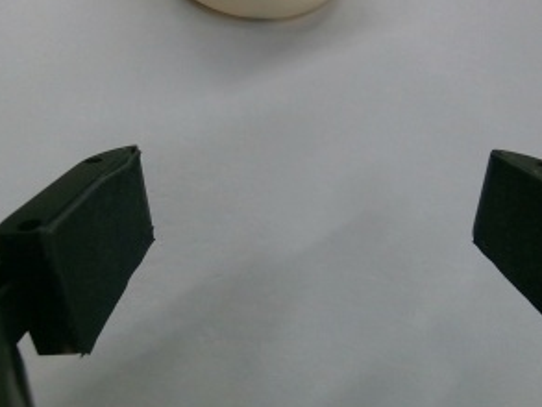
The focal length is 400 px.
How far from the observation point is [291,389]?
12.0 cm

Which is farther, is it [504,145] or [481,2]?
[481,2]

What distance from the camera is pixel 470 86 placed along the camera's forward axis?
0.197 meters

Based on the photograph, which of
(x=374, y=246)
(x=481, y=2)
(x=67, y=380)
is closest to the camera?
(x=67, y=380)

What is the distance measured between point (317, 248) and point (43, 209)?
94 millimetres

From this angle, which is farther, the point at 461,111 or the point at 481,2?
the point at 481,2

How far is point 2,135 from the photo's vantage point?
0.528 ft

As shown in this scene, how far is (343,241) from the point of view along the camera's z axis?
0.147 meters

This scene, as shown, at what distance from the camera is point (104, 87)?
17.8 cm

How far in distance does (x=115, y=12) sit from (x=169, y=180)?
10.7 centimetres

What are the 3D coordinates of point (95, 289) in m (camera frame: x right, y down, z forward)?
(-0.033, 0.016, 0.077)

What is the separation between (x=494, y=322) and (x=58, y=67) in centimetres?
20.5

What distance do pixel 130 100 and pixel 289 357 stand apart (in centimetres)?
12.4

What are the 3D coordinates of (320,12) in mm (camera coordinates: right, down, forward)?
(27, -104, 218)

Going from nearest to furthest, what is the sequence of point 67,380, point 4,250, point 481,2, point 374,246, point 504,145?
point 4,250
point 67,380
point 374,246
point 504,145
point 481,2

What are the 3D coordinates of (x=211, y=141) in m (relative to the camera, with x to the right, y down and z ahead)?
(-0.024, -0.025, 0.167)

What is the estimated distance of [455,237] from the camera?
0.151m

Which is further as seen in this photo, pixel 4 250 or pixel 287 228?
pixel 287 228

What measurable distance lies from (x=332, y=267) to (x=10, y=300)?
3.88 inches

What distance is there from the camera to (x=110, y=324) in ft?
0.414

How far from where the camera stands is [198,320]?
128 mm

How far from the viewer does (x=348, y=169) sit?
0.165m

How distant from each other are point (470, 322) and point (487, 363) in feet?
0.045
